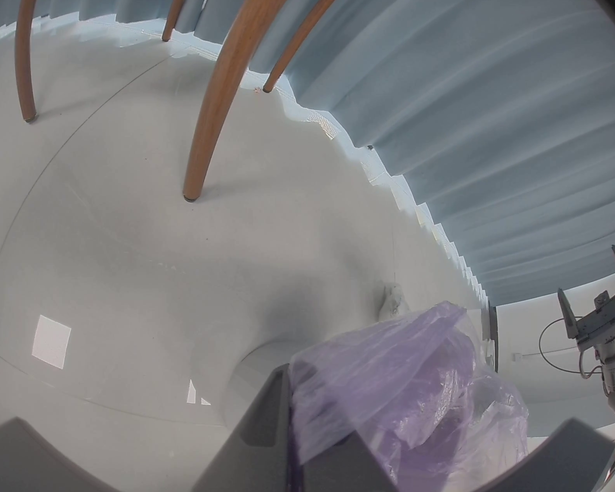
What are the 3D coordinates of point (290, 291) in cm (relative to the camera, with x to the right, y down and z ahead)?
(-2.9, 7.8, 34.2)

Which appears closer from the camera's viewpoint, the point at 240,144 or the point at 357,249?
the point at 240,144

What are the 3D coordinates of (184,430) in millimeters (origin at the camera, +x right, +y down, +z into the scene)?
(-159, 241, 170)

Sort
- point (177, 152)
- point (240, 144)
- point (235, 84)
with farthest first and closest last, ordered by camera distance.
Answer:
point (240, 144)
point (177, 152)
point (235, 84)

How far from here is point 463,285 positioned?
1.13 meters

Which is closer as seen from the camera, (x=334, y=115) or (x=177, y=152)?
(x=177, y=152)

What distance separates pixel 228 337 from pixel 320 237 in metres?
0.27

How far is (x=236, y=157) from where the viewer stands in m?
0.36

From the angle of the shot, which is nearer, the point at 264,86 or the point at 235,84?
the point at 235,84

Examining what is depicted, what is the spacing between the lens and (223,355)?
243mm

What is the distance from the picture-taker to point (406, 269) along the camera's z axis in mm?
633

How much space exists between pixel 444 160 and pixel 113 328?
0.99 m

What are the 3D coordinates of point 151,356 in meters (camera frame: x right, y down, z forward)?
(-0.195, 0.137, 0.185)

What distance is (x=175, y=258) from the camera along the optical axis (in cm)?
24.5

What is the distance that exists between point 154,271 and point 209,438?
24.8 cm

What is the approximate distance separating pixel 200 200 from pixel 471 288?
1820 mm

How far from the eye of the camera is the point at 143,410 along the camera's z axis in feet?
0.49

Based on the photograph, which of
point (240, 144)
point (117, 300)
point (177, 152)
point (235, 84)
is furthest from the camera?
point (240, 144)

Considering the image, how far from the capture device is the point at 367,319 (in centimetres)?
44.5

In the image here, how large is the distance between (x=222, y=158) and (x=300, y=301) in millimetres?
299

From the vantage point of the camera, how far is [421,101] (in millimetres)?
446

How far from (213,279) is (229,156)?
0.23m

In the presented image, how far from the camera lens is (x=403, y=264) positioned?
2.059ft
